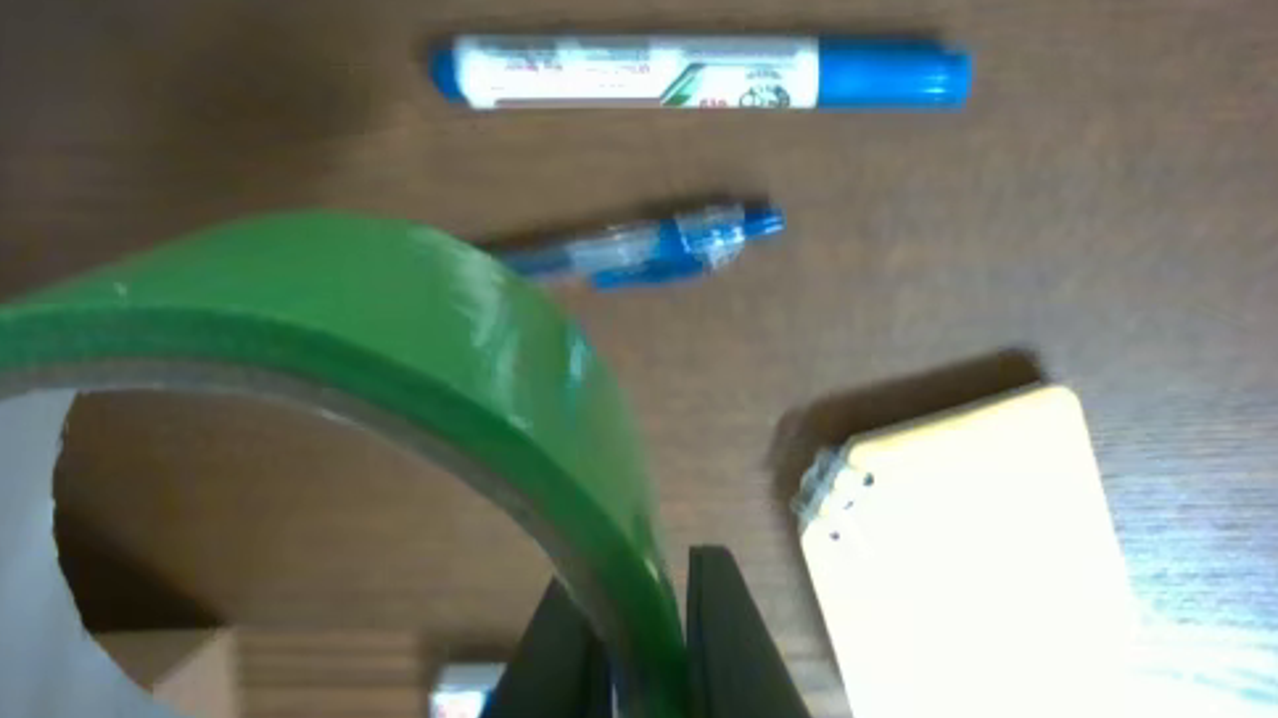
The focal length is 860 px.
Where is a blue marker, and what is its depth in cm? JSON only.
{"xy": [492, 69], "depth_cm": 22.7}
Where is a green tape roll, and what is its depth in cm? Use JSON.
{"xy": [334, 312], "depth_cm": 7.6}
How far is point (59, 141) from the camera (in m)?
0.252
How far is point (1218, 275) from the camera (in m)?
0.232
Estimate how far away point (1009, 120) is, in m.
0.232
